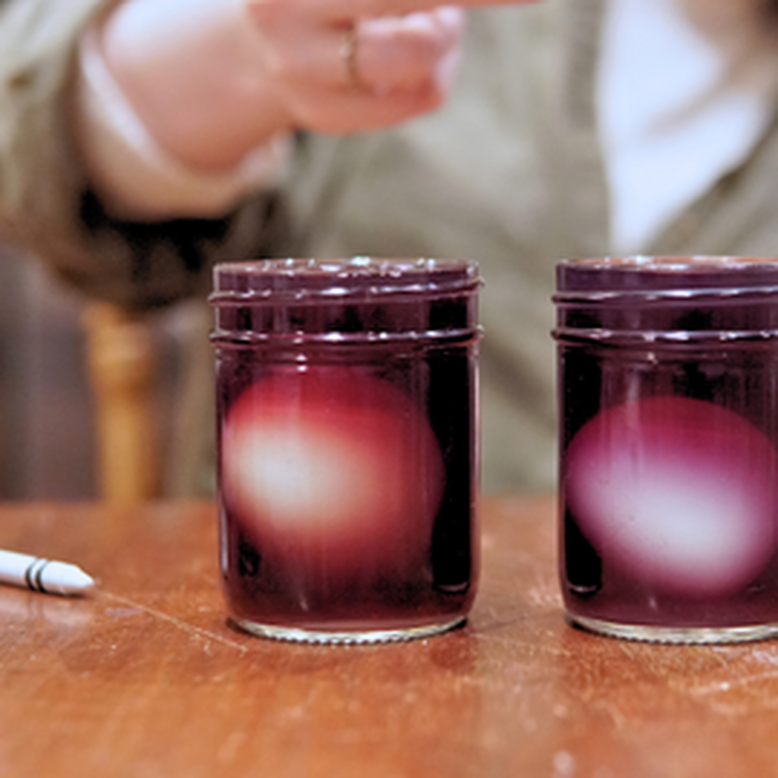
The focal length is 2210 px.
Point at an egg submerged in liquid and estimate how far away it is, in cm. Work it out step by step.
Location: (332, 471)
Edge pixels: (231, 407), (430, 534)
Apparent size = √((430 - 231)² + (534 - 407)²) = 236 px
Real size ≈ 5.9 cm
Depth = focal length · real size / apparent size = 2210 · 5.9 / 236 = 55.2 cm
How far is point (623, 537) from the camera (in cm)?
55.3
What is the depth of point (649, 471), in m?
0.550
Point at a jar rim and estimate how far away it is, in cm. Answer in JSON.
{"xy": [687, 275], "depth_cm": 54.3}
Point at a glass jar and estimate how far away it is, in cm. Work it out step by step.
Location: (690, 445)
Edge pixels: (690, 257), (690, 641)
Apparent size = 641 - 257 = 384 px
Real size ≈ 9.5 cm
Depth = focal length · real size / apparent size = 2210 · 9.5 / 384 = 54.7 cm
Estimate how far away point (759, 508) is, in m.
0.551
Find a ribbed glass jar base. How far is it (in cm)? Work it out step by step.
Location: (347, 635)
Edge pixels: (231, 623), (465, 620)
Apparent size = √((465 - 231)² + (623 - 620)²) = 234 px
Real size ≈ 5.8 cm
Depth = focal length · real size / apparent size = 2210 · 5.8 / 234 = 54.8 cm
